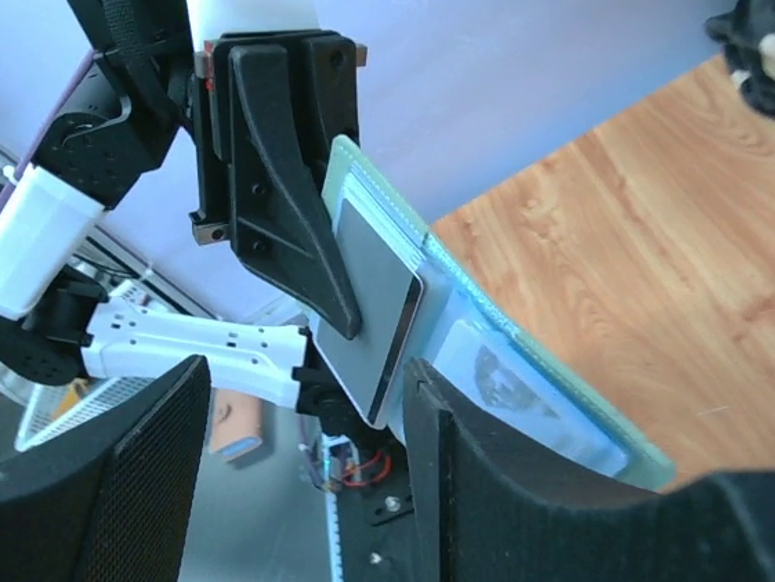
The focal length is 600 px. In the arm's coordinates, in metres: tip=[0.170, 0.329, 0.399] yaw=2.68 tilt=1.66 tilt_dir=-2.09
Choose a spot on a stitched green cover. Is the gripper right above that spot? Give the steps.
Stitched green cover: pixel (651, 472)
Where the gripper would land: below the image
Error right in the image ≈ 0.062 m
Error up in the image ≈ -0.007 m (measured parallel to the ground, though from here the point appears above the landing spot)
Image right, in the arm's axes = (cos(yaw), sin(yaw)) = (cos(2.68), sin(2.68)) = (-0.895, 0.445)
Image up, in the arm's axes = (-sin(yaw), cos(yaw)) = (-0.445, -0.895)
Move = error right × image right + error up × image up = 0.062 × (-0.895, 0.445) + (-0.007) × (-0.445, -0.895) = (-0.052, 0.034) m
Target = tip + move = (0.170, 0.329) + (-0.052, 0.034) = (0.118, 0.363) m
Length of the move = √((-0.052)² + 0.034²) = 0.062 m
Lined up (within 0.02 m)? 0.062 ≥ 0.02, so no
